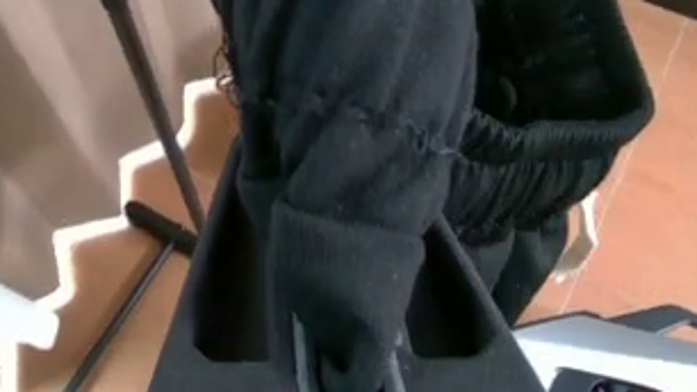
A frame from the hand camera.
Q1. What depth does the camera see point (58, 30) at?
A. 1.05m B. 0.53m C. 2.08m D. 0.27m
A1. A

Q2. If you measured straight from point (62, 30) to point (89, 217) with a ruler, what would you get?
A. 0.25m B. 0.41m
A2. B

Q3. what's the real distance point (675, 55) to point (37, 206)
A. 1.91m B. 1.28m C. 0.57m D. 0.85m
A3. B

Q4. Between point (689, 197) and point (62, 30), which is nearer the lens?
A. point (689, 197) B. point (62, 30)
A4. B

